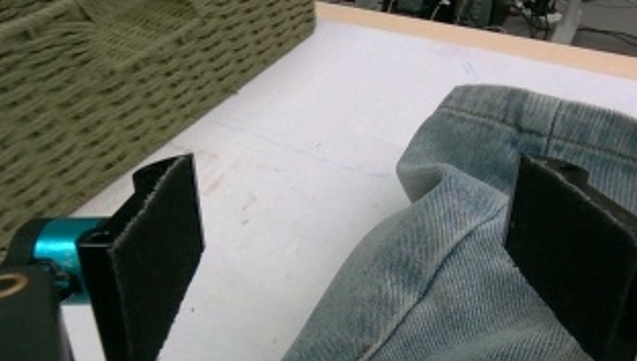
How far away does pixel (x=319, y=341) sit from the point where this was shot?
6.1 inches

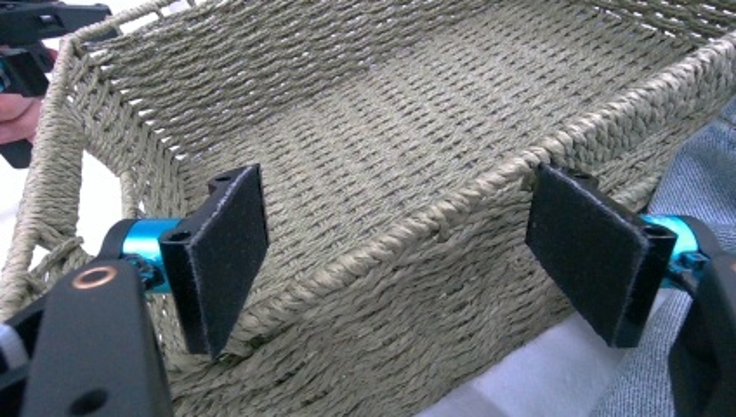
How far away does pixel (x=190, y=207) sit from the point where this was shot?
11.2 inches

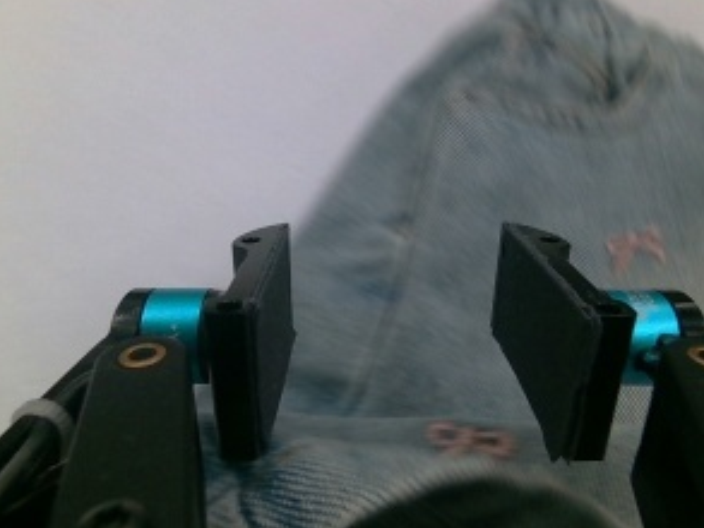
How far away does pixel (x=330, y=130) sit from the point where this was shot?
7.9 inches

